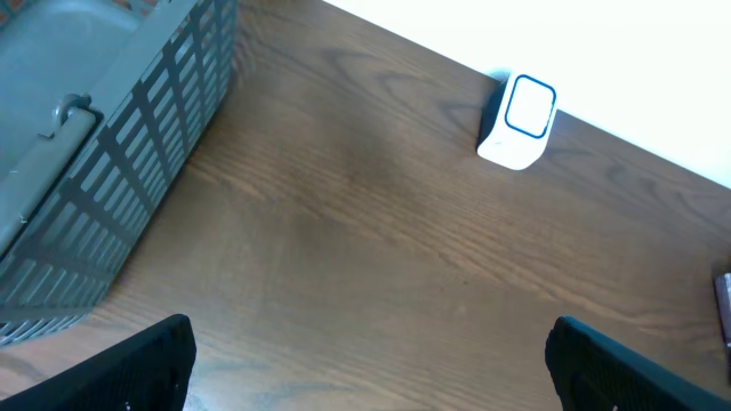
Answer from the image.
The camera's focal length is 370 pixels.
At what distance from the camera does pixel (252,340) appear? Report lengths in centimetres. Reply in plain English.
Pixel (252,340) is at a depth of 41.8 cm.

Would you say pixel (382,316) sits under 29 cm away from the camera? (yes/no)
No.

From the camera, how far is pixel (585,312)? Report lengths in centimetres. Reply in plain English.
In camera coordinates, pixel (585,312) has a depth of 55.1 cm.

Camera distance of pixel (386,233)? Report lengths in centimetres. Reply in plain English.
Pixel (386,233) lies at roughly 50.4 cm from the camera.

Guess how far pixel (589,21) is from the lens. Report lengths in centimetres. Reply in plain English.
Pixel (589,21) lies at roughly 51.6 cm from the camera.

